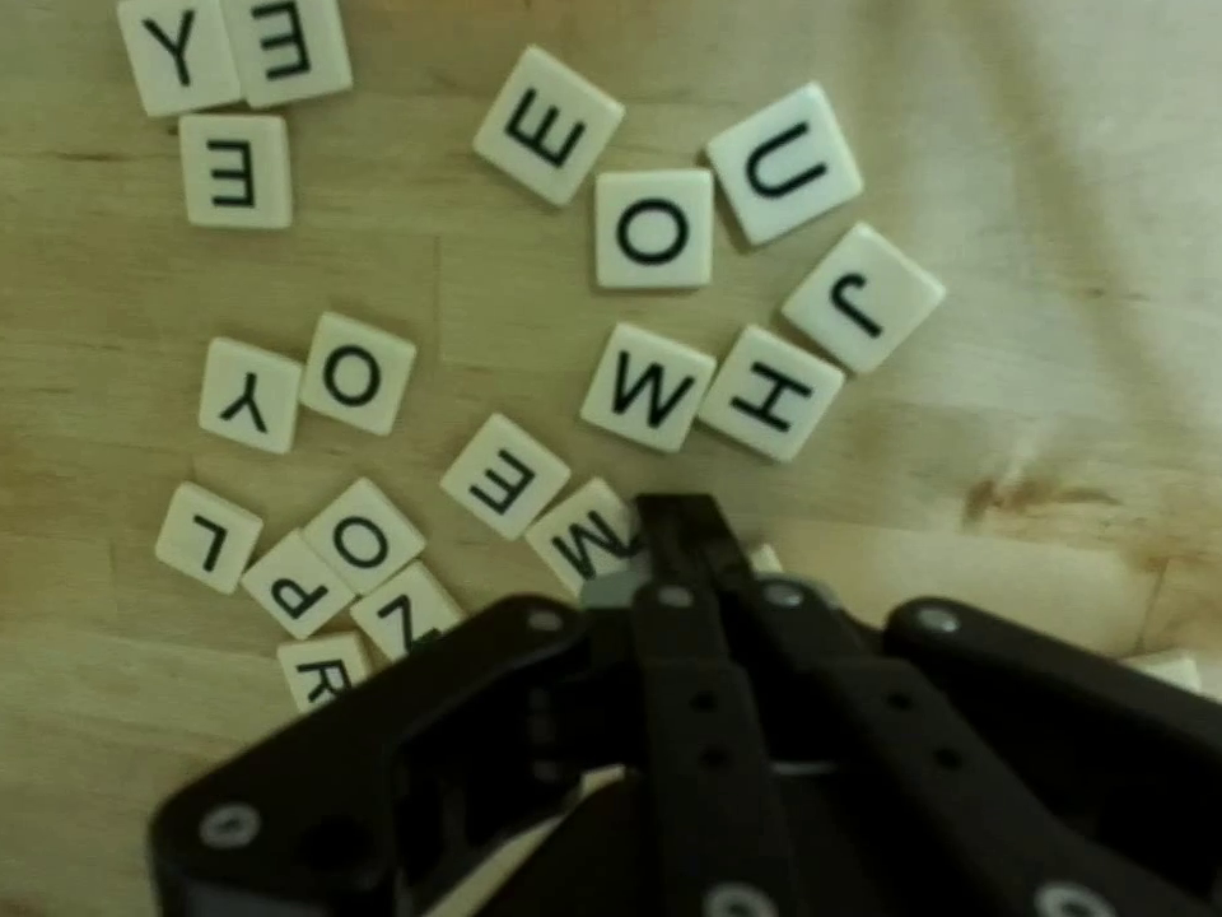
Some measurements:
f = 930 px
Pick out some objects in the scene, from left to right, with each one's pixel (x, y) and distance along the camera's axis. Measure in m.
- white letter tile: [205, 536], 0.192 m
- white letter tile: [236, 167], 0.163 m
- white letter tile: [250, 395], 0.178 m
- white letter tile: [290, 582], 0.192 m
- white letter tile: [317, 671], 0.199 m
- white letter tile: [355, 373], 0.173 m
- white letter tile: [362, 536], 0.185 m
- white letter tile: [413, 609], 0.189 m
- white letter tile: [504, 478], 0.175 m
- white letter tile: [547, 125], 0.152 m
- white letter tile: [593, 534], 0.177 m
- white letter tile: [647, 389], 0.163 m
- white letter tile: [654, 228], 0.154 m
- white letter tile: [769, 394], 0.160 m
- white letter tile: [791, 163], 0.146 m
- white letter tile: [866, 297], 0.151 m

